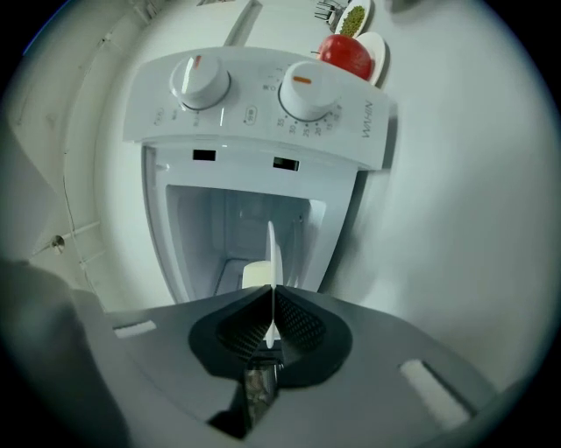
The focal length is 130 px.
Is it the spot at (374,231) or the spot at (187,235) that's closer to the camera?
The spot at (374,231) is in front.
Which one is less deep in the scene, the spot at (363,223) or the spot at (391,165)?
The spot at (391,165) is nearer the lens.
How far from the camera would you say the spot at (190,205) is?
Roughly 192 mm from the viewpoint.
